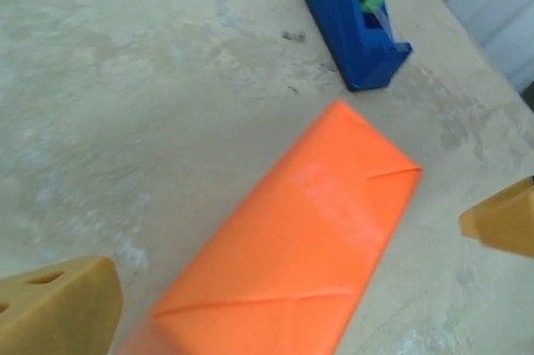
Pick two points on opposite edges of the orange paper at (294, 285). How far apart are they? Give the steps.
Physical span ≈ 6.8 cm
Edge pixels: (223, 227), (345, 327)
Apparent span = √((345 - 223)² + (327 - 227)²) = 158 px
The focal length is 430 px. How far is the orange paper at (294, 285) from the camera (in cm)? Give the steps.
Depth = focal length · physical span / apparent span = 430 · 6.8 / 158 = 18.5 cm
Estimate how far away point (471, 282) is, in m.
0.43
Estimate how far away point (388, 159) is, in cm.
24.6
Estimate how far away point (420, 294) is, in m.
0.39
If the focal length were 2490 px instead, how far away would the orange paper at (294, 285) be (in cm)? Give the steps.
Depth = focal length · physical span / apparent span = 2490 · 6.8 / 158 = 107.2 cm
